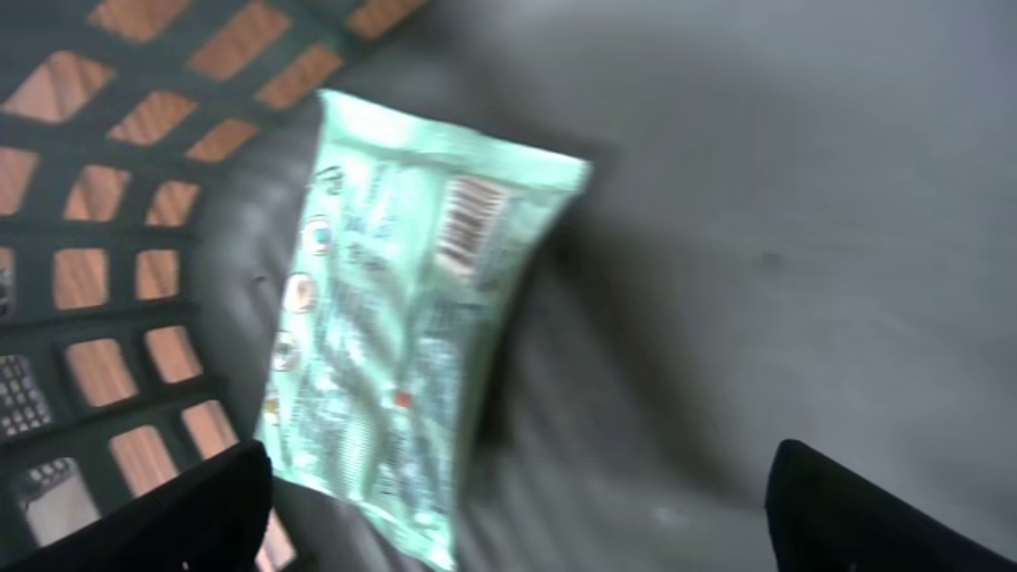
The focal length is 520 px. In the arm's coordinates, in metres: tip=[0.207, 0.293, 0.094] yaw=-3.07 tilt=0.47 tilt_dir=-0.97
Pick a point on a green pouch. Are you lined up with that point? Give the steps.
Green pouch: pixel (436, 204)
Spot straight below the gripper: (565, 380)
Gap right in the image ≈ -0.036 m
Gap up in the image ≈ 0.056 m
Image right, in the arm's axes = (cos(yaw), sin(yaw)) = (cos(-3.07), sin(-3.07)) = (-0.997, -0.072)
Image up, in the arm's axes = (-sin(yaw), cos(yaw)) = (0.072, -0.997)
Move = gap right × image right + gap up × image up = -0.036 × (-0.997, -0.072) + 0.056 × (0.072, -0.997) = (0.040, -0.053) m
New position = tip + move = (0.207, 0.293) + (0.040, -0.053) = (0.247, 0.240) m
Distance to move = √(0.040² + (-0.053)²) = 0.066 m
Lined up (within 0.02 m)? 0.066 ≥ 0.02, so no
